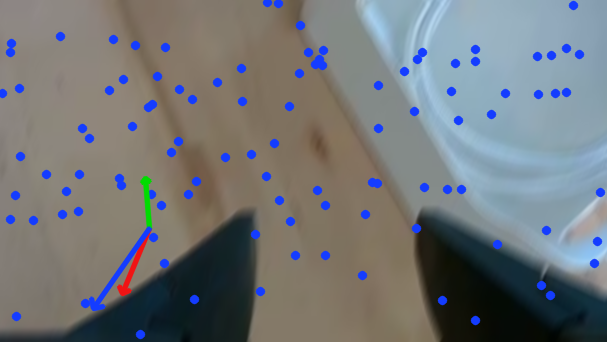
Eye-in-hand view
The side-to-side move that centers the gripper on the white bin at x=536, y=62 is 14 cm right.
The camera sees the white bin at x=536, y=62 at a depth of 30 cm.
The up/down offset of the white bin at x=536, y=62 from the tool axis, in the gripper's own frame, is 1 cm up.
